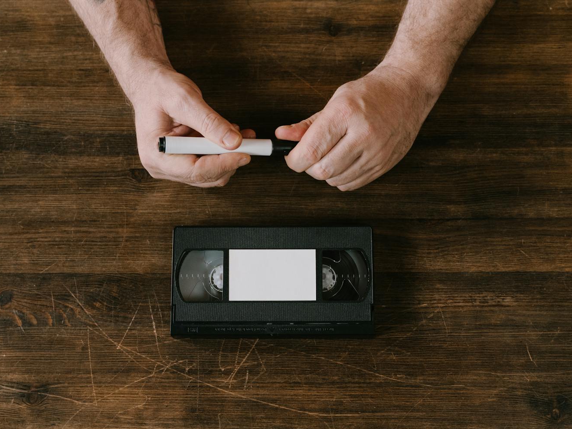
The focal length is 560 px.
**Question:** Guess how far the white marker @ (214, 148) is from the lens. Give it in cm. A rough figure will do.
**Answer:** 49 cm

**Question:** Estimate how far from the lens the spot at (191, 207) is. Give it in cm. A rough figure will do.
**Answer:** 55 cm

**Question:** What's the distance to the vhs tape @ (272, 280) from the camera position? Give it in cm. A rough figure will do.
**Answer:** 52 cm

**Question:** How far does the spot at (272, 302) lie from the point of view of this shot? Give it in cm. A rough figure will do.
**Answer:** 52 cm

